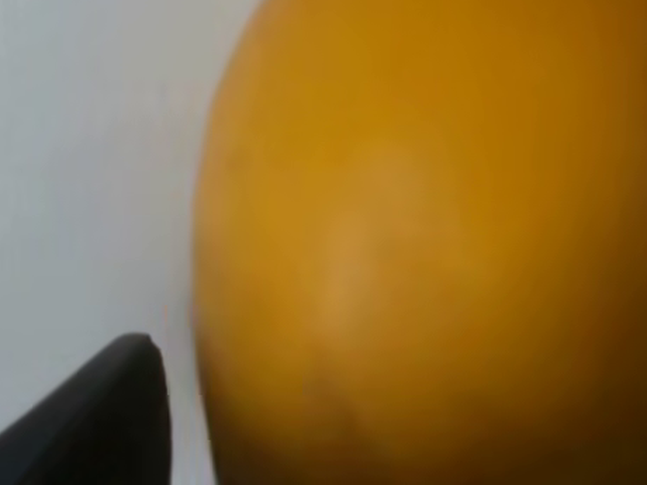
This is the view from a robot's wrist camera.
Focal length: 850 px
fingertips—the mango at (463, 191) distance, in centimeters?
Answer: 5.2
